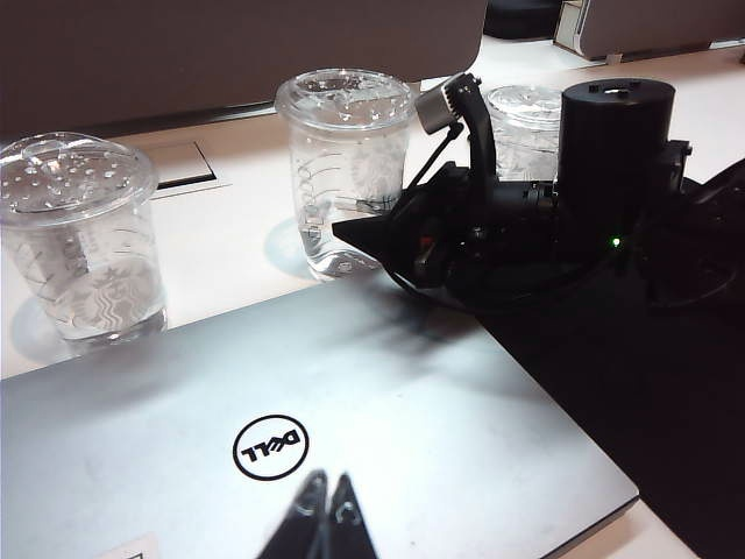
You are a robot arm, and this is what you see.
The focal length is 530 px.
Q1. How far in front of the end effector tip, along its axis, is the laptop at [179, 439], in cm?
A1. Roughly 14.4 cm.

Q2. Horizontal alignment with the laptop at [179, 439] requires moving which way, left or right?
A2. Left, that's it.

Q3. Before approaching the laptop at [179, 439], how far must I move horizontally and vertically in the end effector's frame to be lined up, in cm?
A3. It's 10.2 cm left and 13.5 cm down.

